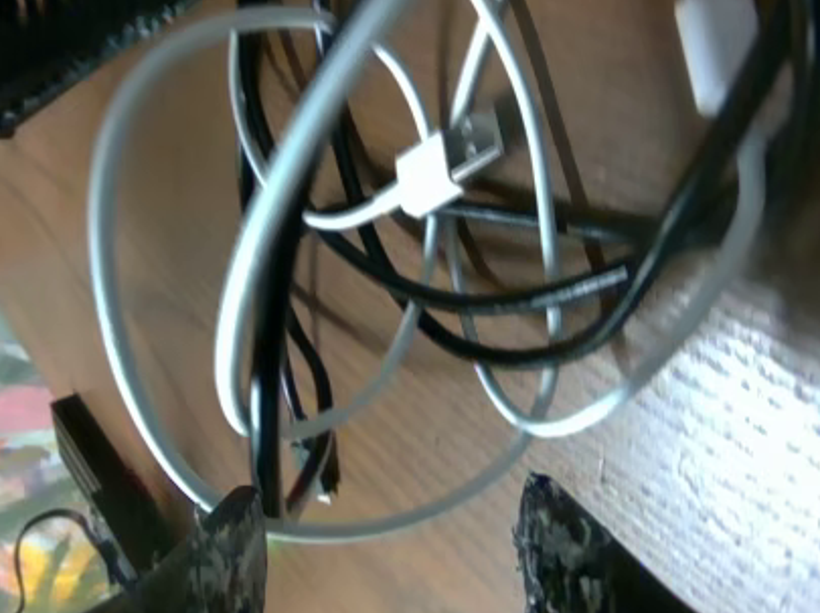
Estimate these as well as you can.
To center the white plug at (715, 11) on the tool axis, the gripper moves 5.0 cm to the right and 7.2 cm up.
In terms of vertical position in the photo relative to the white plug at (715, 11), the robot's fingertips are further down.
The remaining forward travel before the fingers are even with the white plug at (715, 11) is 3.4 cm.
